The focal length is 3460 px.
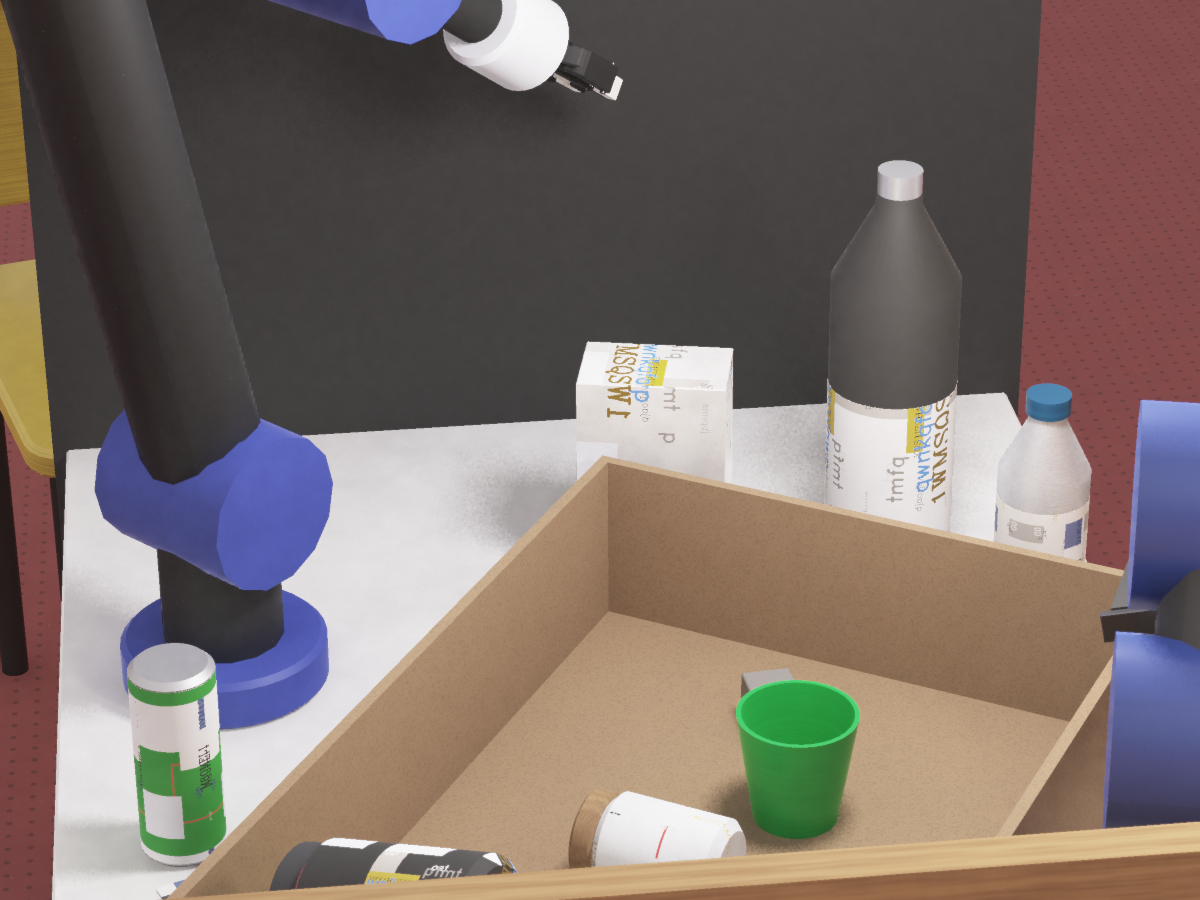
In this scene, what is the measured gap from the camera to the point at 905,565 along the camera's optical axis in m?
2.263

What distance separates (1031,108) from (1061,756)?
0.701 meters

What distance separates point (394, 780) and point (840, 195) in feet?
2.221

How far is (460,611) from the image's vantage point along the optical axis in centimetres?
216.2

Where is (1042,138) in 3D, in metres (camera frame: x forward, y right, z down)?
(4.866, 0.622, -0.438)

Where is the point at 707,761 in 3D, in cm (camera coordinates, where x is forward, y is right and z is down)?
(222.3, 6.9, 20.0)

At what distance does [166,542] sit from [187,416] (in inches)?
4.03

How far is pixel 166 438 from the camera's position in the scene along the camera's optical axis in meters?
2.178

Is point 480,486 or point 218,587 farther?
point 480,486

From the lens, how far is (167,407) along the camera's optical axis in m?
2.162

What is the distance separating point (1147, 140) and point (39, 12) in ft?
10.100

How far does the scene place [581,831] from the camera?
2.072 metres

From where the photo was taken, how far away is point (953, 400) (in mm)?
2348

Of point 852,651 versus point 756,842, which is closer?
point 756,842

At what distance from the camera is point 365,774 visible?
2.080 m

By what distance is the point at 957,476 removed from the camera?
2.559 meters

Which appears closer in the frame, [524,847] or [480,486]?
[524,847]
